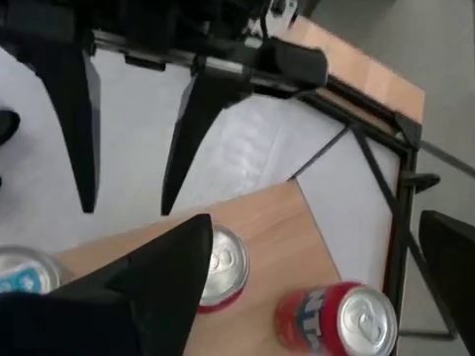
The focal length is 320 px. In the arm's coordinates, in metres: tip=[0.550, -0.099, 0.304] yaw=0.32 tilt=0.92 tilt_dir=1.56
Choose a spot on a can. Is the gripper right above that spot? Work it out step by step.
Can: at (335, 319)
Where the gripper would land: (185, 312)
Gap right in the image ≈ 0.094 m
Gap up in the image ≈ -0.015 m
Image right, in the arm's axes = (cos(yaw), sin(yaw)) = (cos(0.32), sin(0.32)) = (0.949, 0.315)
Image up, in the arm's axes = (-sin(yaw), cos(yaw)) = (-0.315, 0.949)
Move = gap right * image right + gap up * image up = 0.094 * (0.949, 0.315) + (-0.015) * (-0.315, 0.949) = (0.094, 0.015) m
Goal = tip + move = (0.550, -0.099) + (0.094, 0.015) = (0.644, -0.084) m
Distance to move = sqrt(0.094^2 + 0.015^2) = 0.095 m
Lined up (within 0.02 m)? 0.095 >= 0.02, so no
